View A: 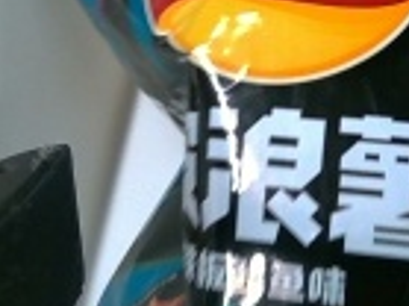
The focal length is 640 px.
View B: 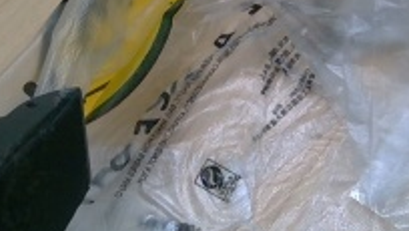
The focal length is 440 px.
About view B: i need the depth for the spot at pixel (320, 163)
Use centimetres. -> 20.8
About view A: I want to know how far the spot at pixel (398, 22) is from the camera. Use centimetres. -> 10.3
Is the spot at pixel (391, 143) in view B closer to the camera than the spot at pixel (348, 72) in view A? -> No.
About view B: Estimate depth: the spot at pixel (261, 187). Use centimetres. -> 21.3
